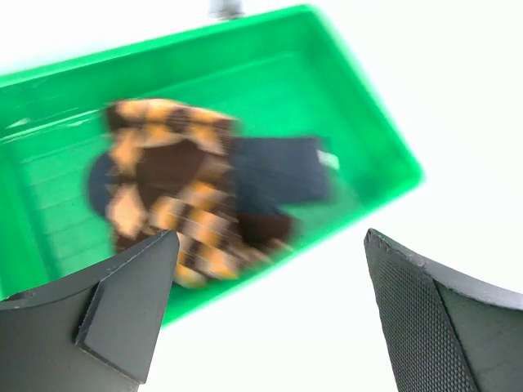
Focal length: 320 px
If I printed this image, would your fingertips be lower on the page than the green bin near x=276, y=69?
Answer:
yes
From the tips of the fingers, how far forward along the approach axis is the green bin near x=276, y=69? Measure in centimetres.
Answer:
29.4
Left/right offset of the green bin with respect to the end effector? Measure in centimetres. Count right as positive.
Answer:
1.0
